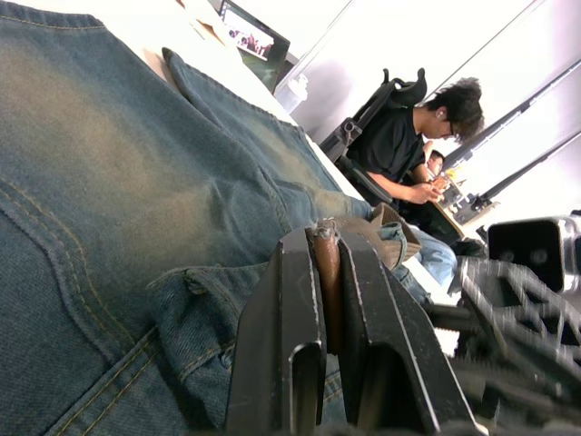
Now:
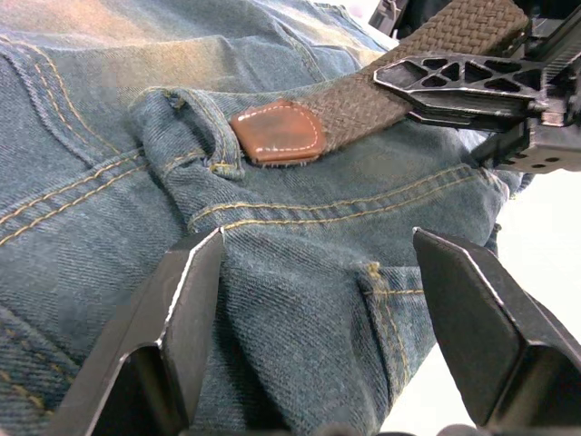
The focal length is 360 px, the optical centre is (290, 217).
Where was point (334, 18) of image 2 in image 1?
[294, 140]
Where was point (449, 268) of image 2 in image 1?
on the gripper
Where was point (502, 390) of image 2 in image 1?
on the gripper
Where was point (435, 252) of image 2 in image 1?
on the gripper
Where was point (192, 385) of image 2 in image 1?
on the gripper
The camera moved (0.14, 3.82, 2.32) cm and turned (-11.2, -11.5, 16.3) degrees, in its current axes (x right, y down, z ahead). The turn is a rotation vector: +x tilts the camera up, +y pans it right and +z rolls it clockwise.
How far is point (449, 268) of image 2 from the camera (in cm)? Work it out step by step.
In image 1: it moves with the camera, so can't triangulate
Depth ~ 8.0 cm
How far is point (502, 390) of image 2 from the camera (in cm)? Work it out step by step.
In image 1: it moves with the camera, so can't triangulate
Depth ~ 6.2 cm
